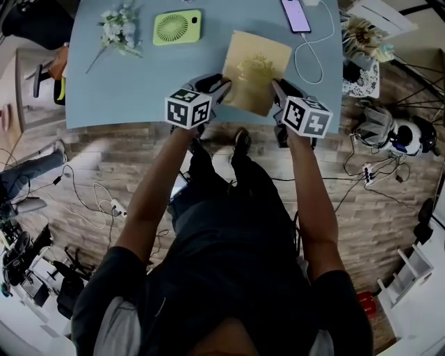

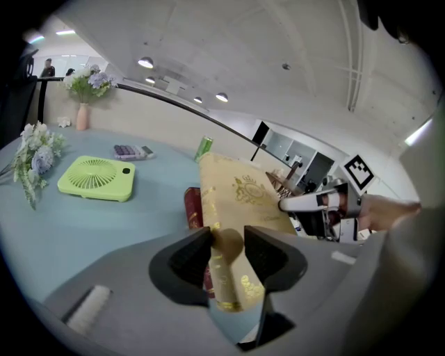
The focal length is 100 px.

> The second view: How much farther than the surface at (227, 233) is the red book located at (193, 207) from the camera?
Around 0.3 feet.
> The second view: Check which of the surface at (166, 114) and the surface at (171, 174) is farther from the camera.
The surface at (166, 114).
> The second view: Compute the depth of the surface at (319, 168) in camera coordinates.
Around 11.8 feet.
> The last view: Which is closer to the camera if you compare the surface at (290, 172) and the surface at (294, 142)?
The surface at (290, 172).
